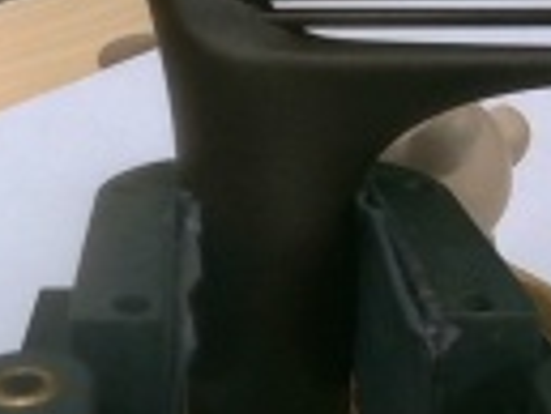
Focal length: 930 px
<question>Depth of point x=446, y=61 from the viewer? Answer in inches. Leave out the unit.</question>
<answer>3</answer>
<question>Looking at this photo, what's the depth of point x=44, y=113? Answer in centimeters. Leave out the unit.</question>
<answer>29</answer>
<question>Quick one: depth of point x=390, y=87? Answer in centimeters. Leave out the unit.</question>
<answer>8</answer>
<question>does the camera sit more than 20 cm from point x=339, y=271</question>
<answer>no</answer>
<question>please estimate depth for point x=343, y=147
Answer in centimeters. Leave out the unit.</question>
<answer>8</answer>
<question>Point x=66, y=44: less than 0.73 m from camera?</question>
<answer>yes</answer>
